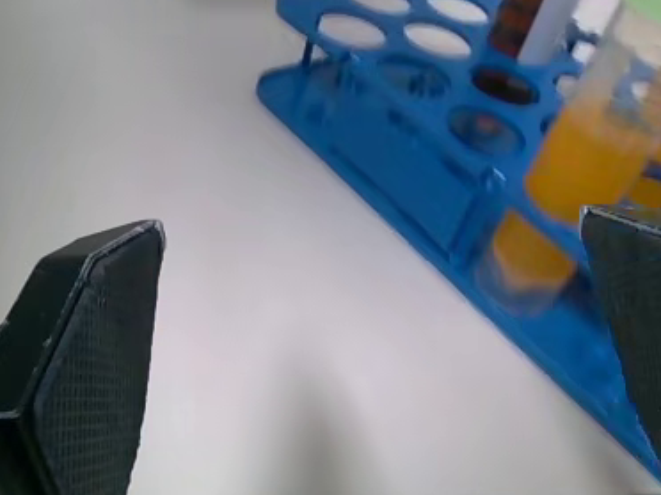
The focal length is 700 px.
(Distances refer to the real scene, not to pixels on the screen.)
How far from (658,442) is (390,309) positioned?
0.516 feet

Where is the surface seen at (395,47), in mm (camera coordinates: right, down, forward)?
(25, -77, 269)

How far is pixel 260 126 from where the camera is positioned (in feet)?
0.958

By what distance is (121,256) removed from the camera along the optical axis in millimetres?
86

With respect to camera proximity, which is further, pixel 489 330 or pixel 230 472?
pixel 489 330

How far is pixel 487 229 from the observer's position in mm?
236

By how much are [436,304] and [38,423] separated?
0.197m

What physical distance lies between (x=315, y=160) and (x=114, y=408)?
21.4 cm

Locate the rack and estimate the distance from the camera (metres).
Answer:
(379, 109), 0.250 metres

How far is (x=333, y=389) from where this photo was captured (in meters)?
0.210

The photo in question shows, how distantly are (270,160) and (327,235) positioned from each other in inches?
1.70

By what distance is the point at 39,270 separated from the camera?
0.251 feet

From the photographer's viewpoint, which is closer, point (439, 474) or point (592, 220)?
point (592, 220)

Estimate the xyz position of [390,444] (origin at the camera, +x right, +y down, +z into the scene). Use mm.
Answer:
(17, 56, 202)

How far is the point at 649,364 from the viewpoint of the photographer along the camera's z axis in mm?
86

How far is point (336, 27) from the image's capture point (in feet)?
0.974

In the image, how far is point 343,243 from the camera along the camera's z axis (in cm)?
25.7

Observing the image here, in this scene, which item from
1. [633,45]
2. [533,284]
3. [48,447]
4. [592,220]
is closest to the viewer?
[48,447]
